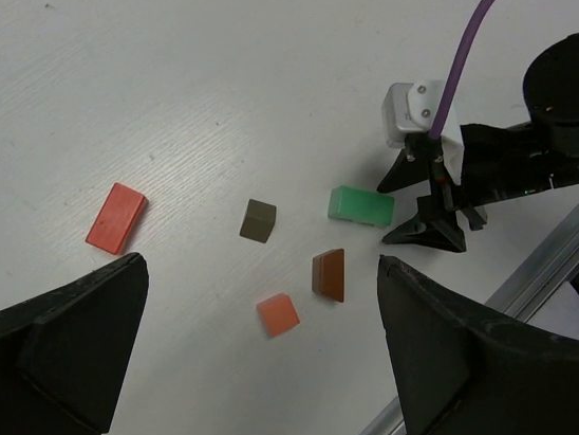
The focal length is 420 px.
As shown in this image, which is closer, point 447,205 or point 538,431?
point 538,431

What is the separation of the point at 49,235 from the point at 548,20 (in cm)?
63.2

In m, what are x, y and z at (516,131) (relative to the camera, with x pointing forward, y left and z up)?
(0.315, -0.170, 0.064)

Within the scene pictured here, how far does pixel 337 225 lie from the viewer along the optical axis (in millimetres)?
442

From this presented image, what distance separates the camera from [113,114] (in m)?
0.399

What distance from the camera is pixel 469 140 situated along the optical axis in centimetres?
32.4

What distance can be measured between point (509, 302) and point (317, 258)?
24.1 cm

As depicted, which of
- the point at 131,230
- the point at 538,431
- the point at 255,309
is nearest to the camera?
the point at 538,431

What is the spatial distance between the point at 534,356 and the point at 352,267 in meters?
0.382

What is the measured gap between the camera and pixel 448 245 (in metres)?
0.395

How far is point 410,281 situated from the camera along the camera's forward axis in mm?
116

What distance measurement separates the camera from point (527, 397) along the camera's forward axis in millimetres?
61

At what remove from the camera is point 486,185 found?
330 millimetres

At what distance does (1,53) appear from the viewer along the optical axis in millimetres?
380

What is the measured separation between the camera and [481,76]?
0.501m

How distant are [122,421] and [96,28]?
0.380m

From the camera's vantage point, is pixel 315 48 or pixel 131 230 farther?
pixel 315 48

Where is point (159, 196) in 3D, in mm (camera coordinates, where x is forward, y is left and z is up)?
(402, 128, 21)

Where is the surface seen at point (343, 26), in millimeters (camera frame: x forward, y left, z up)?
(466, -61, 214)

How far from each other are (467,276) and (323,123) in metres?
0.235

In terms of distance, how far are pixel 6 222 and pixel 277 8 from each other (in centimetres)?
34.8

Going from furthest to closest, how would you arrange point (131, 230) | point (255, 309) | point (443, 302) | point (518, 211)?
point (518, 211) → point (255, 309) → point (131, 230) → point (443, 302)

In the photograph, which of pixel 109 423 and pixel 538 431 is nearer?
pixel 538 431
